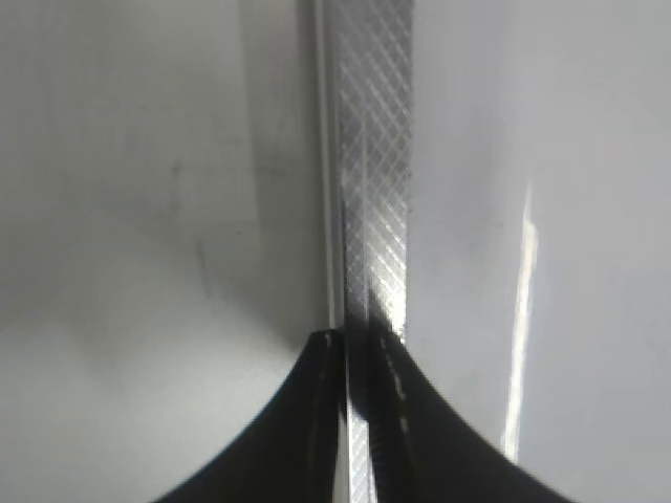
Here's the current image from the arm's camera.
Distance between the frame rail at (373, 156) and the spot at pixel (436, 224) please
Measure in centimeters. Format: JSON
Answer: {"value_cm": 2.5}
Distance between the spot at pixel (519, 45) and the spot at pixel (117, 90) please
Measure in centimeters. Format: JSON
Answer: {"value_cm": 8.1}
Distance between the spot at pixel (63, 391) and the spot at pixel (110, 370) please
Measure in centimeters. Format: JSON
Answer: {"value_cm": 1.1}
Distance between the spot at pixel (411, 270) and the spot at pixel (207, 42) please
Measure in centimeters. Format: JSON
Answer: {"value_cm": 6.7}
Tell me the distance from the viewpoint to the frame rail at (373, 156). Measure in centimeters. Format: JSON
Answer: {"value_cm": 10.6}
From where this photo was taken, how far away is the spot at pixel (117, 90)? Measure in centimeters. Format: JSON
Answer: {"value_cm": 9.9}
